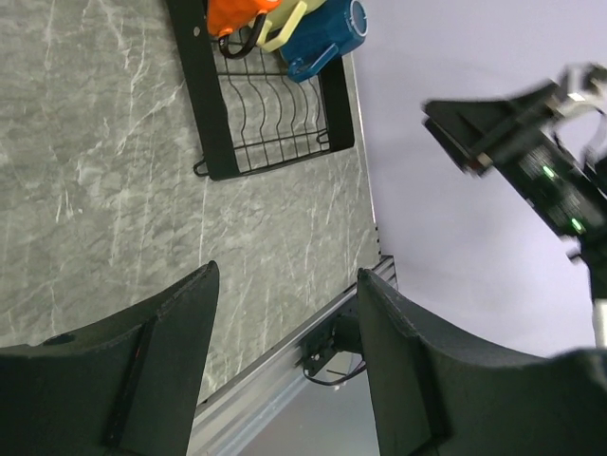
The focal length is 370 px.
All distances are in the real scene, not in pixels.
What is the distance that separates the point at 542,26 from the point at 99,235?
74.3cm

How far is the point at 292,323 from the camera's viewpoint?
592 millimetres

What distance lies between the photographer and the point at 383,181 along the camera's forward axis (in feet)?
2.826

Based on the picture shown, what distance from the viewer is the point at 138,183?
387mm

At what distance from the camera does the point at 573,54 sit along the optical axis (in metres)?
0.607

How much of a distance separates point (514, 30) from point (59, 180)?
732 millimetres

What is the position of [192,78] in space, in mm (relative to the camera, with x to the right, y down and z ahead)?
(-119, -164, 398)

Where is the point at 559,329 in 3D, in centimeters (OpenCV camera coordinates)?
(51.5, 19.8, 73.6)

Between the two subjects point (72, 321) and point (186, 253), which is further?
point (186, 253)

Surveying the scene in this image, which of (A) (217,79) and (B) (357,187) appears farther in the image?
(B) (357,187)

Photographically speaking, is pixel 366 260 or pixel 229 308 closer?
pixel 229 308

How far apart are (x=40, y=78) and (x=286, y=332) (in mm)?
442

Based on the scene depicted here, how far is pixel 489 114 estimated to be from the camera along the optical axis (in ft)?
1.251

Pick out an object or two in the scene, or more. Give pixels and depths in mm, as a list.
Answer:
- metal base rail (285, 366): 572 mm
- rack (213, 123): 397 mm

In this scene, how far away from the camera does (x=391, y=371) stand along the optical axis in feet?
0.308

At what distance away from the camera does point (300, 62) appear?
1.707ft

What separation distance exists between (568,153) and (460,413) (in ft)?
1.351

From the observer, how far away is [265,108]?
0.543 meters
